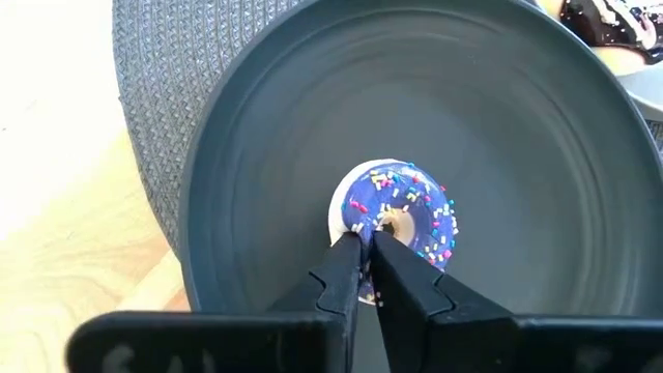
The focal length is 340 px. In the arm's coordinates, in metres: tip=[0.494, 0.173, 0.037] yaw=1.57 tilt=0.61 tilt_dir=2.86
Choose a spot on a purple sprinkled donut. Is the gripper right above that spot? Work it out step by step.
Purple sprinkled donut: at (399, 211)
Spot straight below the gripper: (345, 252)
Error right in the picture: about 0.010 m
Error up in the picture: about 0.011 m
Picture right, in the arm's axes = (cos(yaw), sin(yaw)) = (cos(1.57), sin(1.57)) = (0.001, 1.000)
Picture up, in the arm's axes = (-sin(yaw), cos(yaw)) = (-1.000, 0.001)
Move = error right * picture right + error up * picture up = 0.010 * (0.001, 1.000) + 0.011 * (-1.000, 0.001) = (-0.011, 0.010) m
New position = tip + move = (0.494, 0.173) + (-0.011, 0.010) = (0.483, 0.183) m
Length of the move = sqrt((-0.011)^2 + 0.010^2) = 0.015 m
Lined up (within 0.02 m)? 0.015 < 0.02, so yes
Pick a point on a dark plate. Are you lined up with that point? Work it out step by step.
Dark plate: at (518, 145)
Spot straight below the gripper: (345, 252)
Error right in the picture: about 0.083 m
Error up in the picture: about 0.050 m
Picture right, in the arm's axes = (cos(yaw), sin(yaw)) = (cos(1.57), sin(1.57)) = (0.001, 1.000)
Picture up, in the arm's axes = (-sin(yaw), cos(yaw)) = (-1.000, 0.001)
Move = error right * picture right + error up * picture up = 0.083 * (0.001, 1.000) + 0.050 * (-1.000, 0.001) = (-0.050, 0.083) m
New position = tip + move = (0.494, 0.173) + (-0.050, 0.083) = (0.444, 0.256) m
Length of the move = sqrt((-0.050)^2 + 0.083^2) = 0.097 m
Lined up (within 0.02 m)? 0.097 >= 0.02, so no
